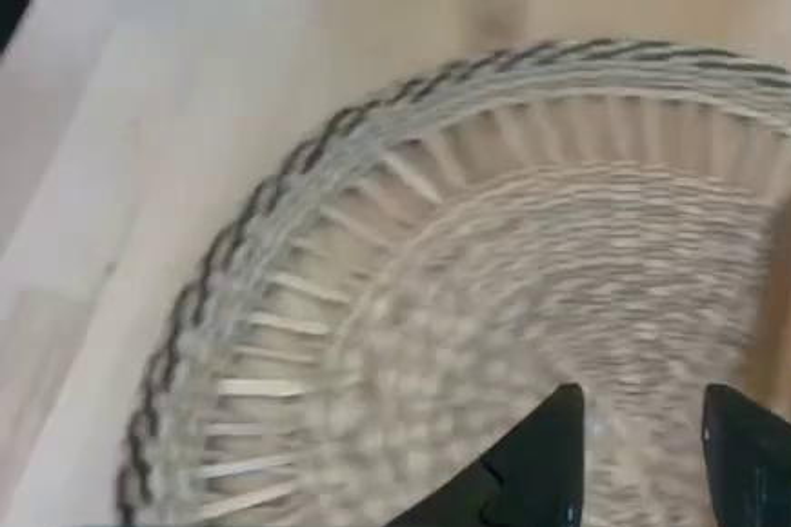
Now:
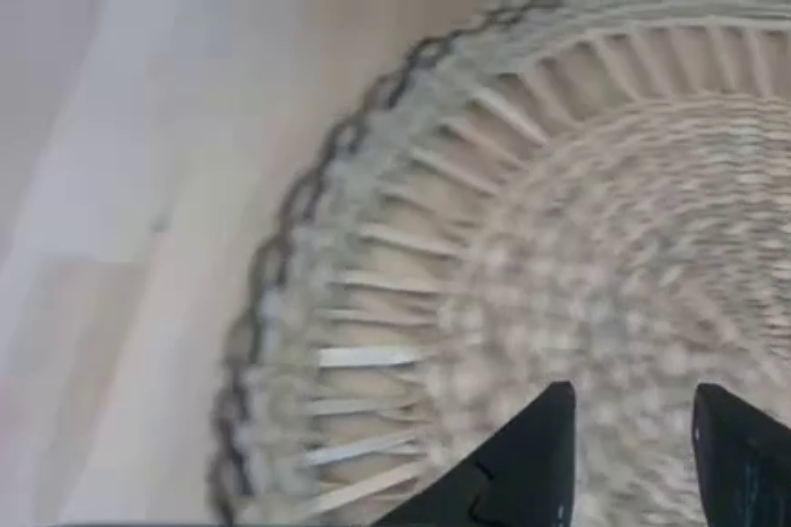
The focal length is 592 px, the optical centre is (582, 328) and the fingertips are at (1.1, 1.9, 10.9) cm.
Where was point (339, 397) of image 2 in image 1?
[233, 421]
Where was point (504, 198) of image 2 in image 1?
[396, 254]
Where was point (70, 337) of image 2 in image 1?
[25, 359]
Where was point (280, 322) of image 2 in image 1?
[191, 356]
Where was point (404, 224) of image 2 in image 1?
[307, 273]
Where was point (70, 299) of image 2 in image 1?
[31, 327]
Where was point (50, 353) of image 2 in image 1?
[8, 372]
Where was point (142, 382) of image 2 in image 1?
[75, 401]
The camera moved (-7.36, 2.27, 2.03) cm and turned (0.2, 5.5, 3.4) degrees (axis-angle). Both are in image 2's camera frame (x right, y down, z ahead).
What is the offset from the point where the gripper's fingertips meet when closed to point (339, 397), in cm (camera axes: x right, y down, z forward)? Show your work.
Match in image 1: (233, 421)
Lens distortion: small
Corrected for the turn = (233, 421) rotated by (-0.2, -5.5, -3.4) degrees = (158, 453)
Parallax in x = 158 − 339 = -181 px
Pixels from centre = 158 − 582 = -424 px
Depth = (focal length × move right − pixels from centre × move ahead) / parallax = (592 × (-7.36) − (-424) × 2.03) / (-181) = (-4357.12 − (-860.72)) / (-181) = -3496.4 / (-181) = 19.3 cm
Right of the camera = (x − centre x) × depth / focal length = (339 − 582) × 19.3 / 592 = -7.9 cm
Down from the camera = (y − centre y) × depth / focal length = (397 − 328) × 19.3 / 592 = 2.2 cm
From the fingertips = (right, down, depth) − fingertips = (-7.9, 2.2, 19.3) − (1.1, 1.9, 10.9) = (-9.0, 0.3, 8.4) cm
Would the fingertips close on that exact spot? no
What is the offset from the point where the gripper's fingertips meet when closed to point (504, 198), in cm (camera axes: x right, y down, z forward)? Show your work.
Match in image 1: (396, 254)
Lens distortion: small
Corrected for the turn = (396, 254) rotated by (-0.2, -5.5, -3.4) degrees = (327, 267)
Parallax in x = 327 − 504 = -177 px
Pixels from centre = 327 − 582 = -255 px
Depth = (focal length × move right − pixels from centre × move ahead) / parallax = (592 × (-7.36) − (-255) × 2.03) / (-177) = (-4357.12 − (-517.65)) / (-177) = -3839.47 / (-177) = 21.7 cm
Right of the camera = (x − centre x) × depth / focal length = (504 − 582) × 21.7 / 592 = -2.9 cm
Down from the camera = (y − centre y) × depth / focal length = (198 − 328) × 21.7 / 592 = -4.8 cm
From the fingertips = (right, down, depth) − fingertips = (-2.9, -4.8, 21.7) − (1.1, 1.9, 10.9) = (-4.0, -6.7, 10.8) cm
Would the fingertips close on that exact spot? no
